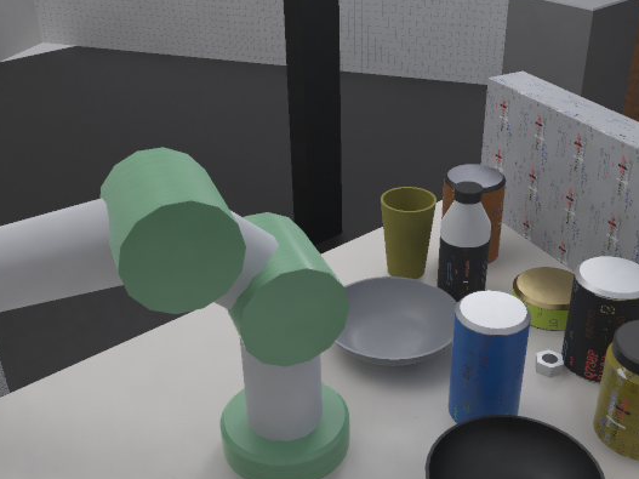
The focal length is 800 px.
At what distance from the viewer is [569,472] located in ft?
2.211

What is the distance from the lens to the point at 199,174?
59.3 centimetres

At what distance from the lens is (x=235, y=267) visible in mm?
573

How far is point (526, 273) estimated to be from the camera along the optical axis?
0.914 m

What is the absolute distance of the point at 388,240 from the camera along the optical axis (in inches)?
37.52

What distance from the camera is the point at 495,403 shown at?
71.7 cm

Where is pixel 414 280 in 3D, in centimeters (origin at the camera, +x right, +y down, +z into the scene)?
(10.7, 4.7, 90.6)

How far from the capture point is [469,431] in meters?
0.701

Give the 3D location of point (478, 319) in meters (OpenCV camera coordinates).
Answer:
(0.138, 0.069, 0.692)

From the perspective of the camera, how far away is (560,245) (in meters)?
0.989

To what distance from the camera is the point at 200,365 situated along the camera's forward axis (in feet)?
2.760
